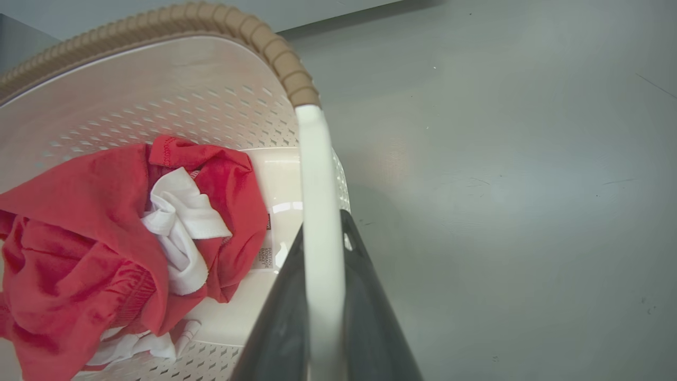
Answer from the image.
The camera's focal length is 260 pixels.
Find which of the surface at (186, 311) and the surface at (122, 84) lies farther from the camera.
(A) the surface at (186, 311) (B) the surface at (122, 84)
A
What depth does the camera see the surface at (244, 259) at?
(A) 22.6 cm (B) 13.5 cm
A
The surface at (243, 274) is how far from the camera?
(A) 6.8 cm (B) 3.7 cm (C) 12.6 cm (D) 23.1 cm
D
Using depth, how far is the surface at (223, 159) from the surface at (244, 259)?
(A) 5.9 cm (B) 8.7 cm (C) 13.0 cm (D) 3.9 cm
B
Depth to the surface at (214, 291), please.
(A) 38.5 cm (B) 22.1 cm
B
